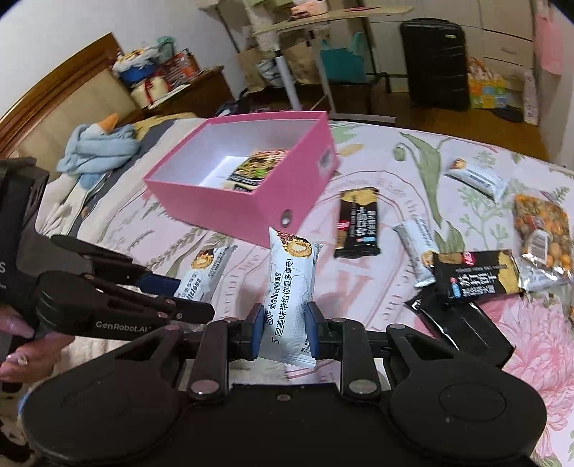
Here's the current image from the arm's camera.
Operator: From the point at [318, 96], how far is the point at [479, 192] (inches)?
Robot: 56.2 inches.
Operator: Are the camera and the point at [456, 300] separated by more than 4 inches? True or false?
Robot: True.
Operator: Which lies at a shorter distance from the camera: the point at [119, 171] or the point at [339, 219]?
Robot: The point at [339, 219].
Operator: farther from camera: the point at [252, 212] than the point at [318, 96]? True or false?
Robot: False.
Operator: Looking at this photo, what's the depth of the point at [130, 63] (inches)?
Robot: 36.4 inches.
Operator: Distance from the point at [339, 219] to the point at [130, 63] (inches)?
Robot: 52.4 inches.
